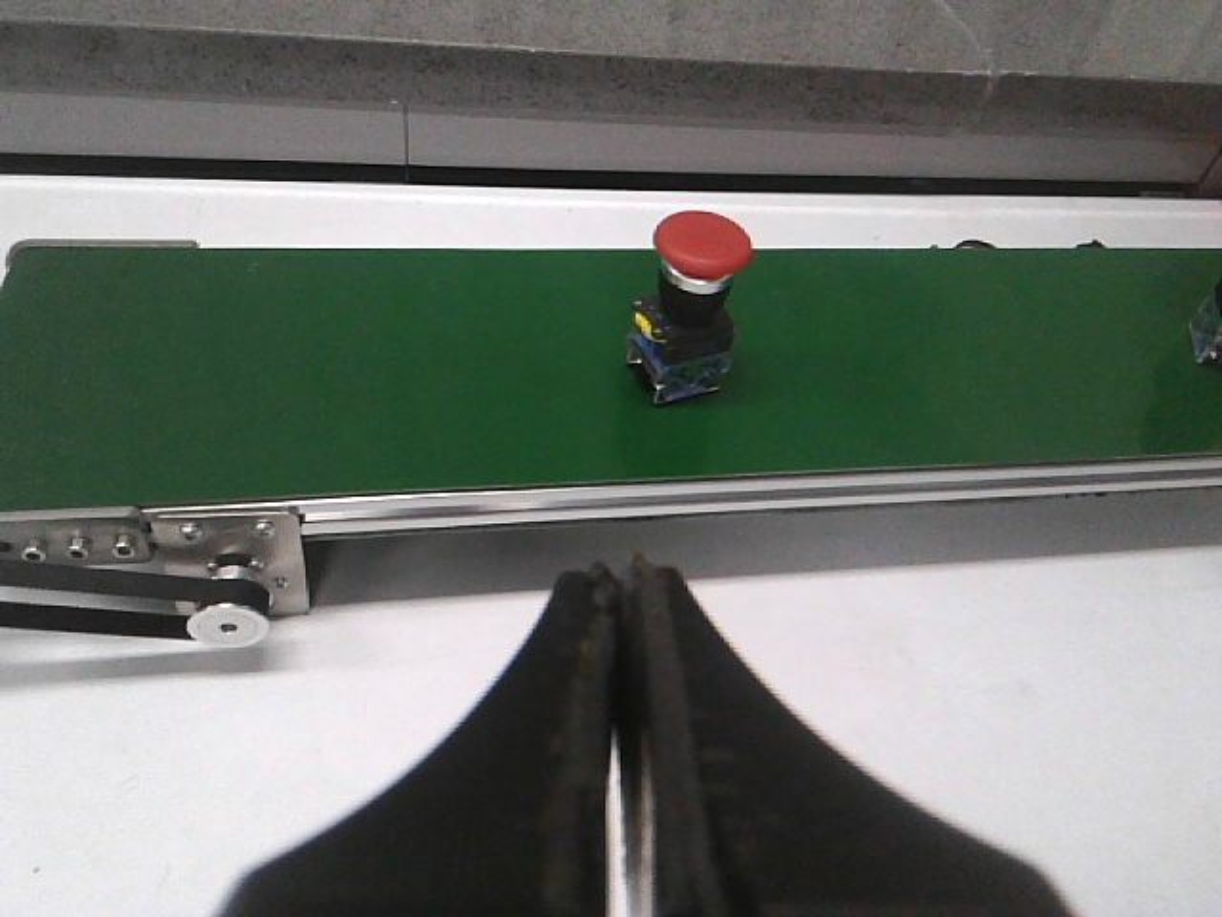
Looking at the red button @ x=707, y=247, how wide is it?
3.6 centimetres.

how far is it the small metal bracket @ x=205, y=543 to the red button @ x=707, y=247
21.3 centimetres.

